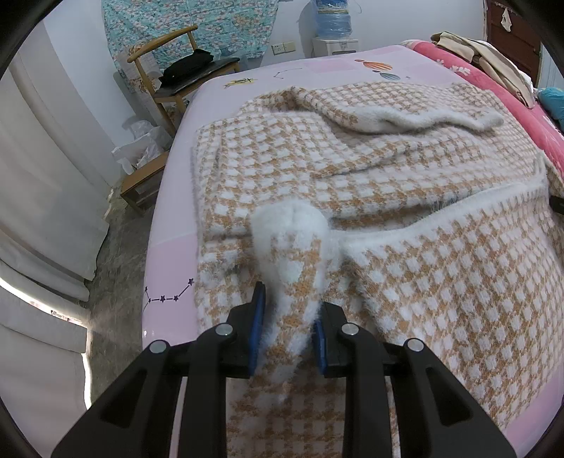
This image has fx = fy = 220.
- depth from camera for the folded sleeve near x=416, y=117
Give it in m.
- 0.135 m, roughly.
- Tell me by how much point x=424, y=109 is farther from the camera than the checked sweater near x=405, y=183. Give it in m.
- It's 0.025 m deeper.
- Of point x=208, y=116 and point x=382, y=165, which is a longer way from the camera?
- Point x=208, y=116 lies farther out.
